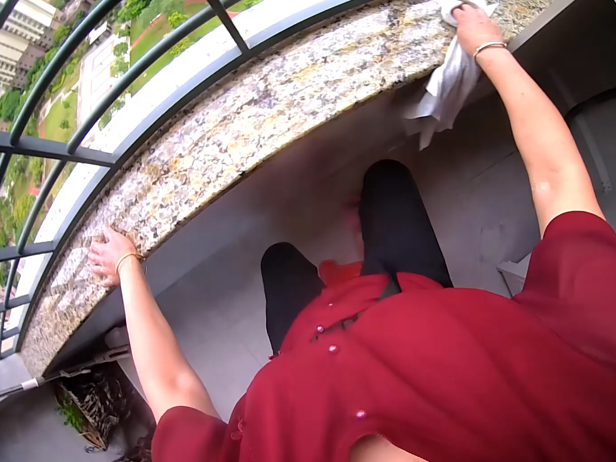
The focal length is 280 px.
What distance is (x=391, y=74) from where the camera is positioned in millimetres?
363

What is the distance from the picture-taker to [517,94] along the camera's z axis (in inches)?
9.59

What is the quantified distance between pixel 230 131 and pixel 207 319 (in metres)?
0.979

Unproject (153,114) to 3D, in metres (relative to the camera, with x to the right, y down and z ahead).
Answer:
(-0.262, -0.190, 0.381)

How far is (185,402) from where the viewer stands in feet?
0.833

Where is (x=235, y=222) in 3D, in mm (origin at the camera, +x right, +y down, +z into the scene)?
(-284, -34, 1058)

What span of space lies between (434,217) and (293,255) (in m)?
0.663

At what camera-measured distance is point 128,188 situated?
0.433m

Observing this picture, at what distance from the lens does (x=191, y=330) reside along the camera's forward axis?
1152 mm

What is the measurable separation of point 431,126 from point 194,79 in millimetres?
477

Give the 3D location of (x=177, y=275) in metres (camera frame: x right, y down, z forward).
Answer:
(-0.566, 0.187, 1.092)

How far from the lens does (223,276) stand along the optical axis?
1.109 meters

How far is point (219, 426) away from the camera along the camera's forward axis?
0.209 meters

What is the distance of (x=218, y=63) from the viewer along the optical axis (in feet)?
1.183

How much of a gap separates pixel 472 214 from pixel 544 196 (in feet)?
2.788

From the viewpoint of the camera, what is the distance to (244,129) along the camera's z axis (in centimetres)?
40.2

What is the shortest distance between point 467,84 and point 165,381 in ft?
2.058
